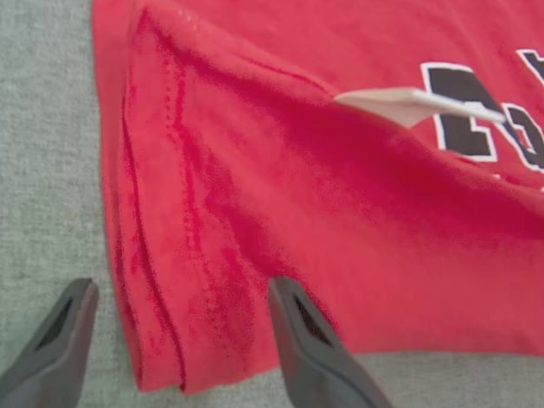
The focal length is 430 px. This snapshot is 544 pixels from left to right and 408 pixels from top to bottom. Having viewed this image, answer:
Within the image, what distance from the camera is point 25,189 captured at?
0.10 m

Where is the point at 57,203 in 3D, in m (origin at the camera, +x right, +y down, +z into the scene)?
(-0.055, 0.000, 0.103)

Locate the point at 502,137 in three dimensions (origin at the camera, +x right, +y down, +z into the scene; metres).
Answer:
(0.092, -0.027, 0.203)

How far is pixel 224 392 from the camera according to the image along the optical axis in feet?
0.37

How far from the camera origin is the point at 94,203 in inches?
4.27

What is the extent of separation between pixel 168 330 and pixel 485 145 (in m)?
0.15

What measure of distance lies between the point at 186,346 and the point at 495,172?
0.467 ft

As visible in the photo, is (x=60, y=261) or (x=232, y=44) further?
(x=232, y=44)

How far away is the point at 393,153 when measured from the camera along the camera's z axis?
5.99 inches

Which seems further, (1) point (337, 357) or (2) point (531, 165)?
(2) point (531, 165)

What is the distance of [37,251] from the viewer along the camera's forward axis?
97mm

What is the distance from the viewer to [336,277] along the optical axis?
13.7 centimetres

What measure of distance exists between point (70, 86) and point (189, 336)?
0.08 m

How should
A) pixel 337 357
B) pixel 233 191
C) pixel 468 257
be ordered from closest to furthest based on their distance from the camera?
1. pixel 337 357
2. pixel 233 191
3. pixel 468 257

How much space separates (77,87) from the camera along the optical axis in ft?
0.38

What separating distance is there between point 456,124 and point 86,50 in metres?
0.14

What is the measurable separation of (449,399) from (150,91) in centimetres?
14.0

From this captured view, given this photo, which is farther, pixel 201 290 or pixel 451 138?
pixel 451 138

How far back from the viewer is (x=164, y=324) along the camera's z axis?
105mm

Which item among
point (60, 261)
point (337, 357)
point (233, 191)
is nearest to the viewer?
point (337, 357)

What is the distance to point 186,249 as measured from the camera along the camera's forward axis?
11.3cm

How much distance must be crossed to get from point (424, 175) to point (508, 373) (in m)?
0.08

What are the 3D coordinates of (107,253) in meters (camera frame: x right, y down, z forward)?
(-0.042, 0.013, 0.106)
